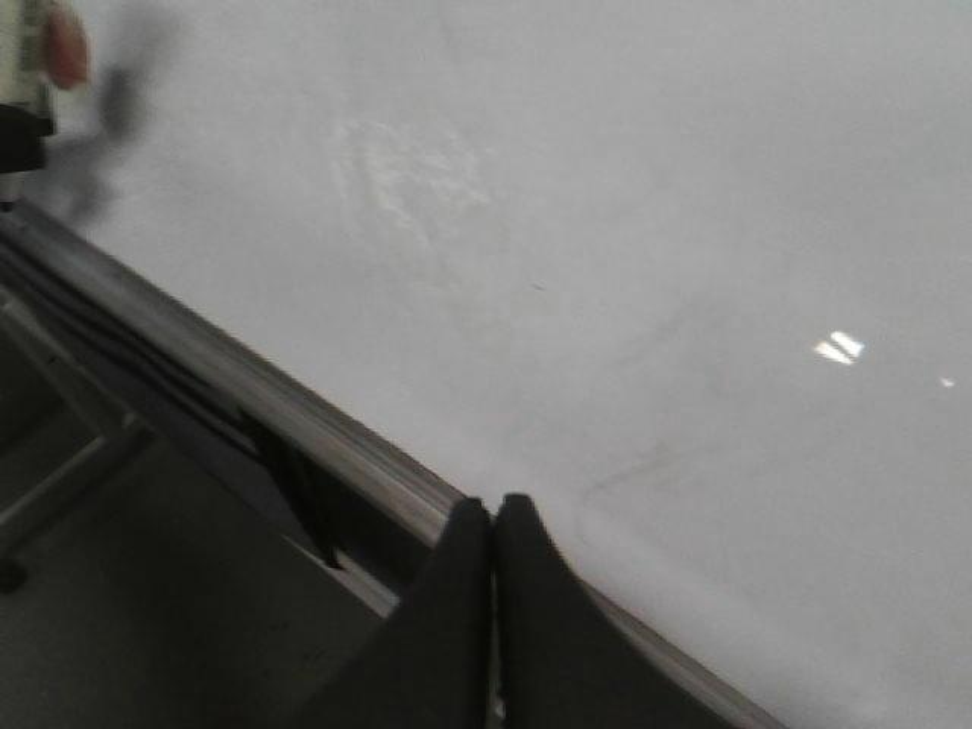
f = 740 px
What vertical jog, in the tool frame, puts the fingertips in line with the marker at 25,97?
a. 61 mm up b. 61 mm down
a
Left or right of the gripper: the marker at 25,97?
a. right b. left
b
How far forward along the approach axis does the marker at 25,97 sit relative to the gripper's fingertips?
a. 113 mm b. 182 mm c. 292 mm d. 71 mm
b
